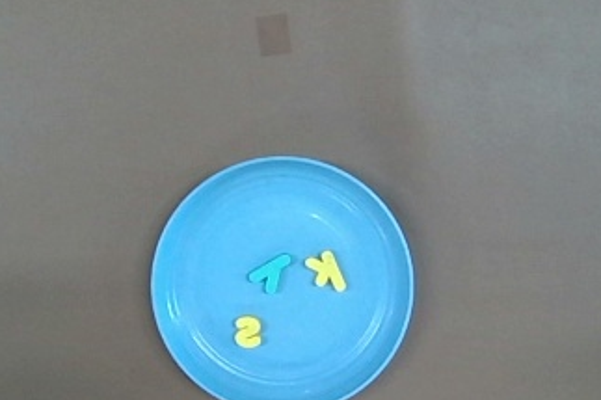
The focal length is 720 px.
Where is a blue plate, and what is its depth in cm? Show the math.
Location: (363, 337)
Edge pixels: (149, 286), (414, 286)
Apparent size = 414 - 149 = 265 px
Physical size ≈ 19.9 cm
Distance = focal length · physical size / apparent size = 720 · 19.9 / 265 = 54.1 cm
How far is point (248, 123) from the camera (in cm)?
55.3
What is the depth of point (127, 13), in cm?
54.5
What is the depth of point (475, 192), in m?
0.557
